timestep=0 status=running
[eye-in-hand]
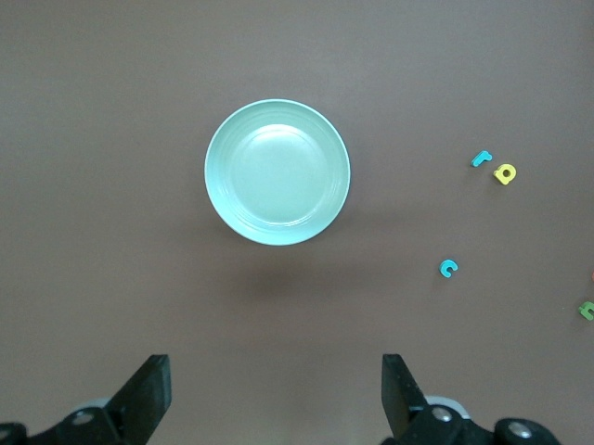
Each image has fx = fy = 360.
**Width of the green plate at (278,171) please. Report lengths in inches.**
7.8

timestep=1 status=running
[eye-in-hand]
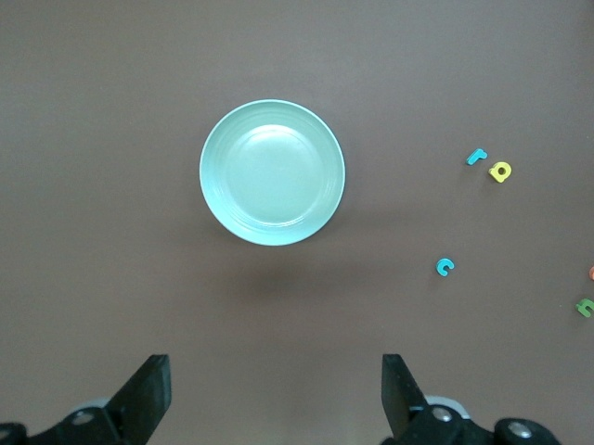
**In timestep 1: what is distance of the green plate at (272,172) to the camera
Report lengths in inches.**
20.0

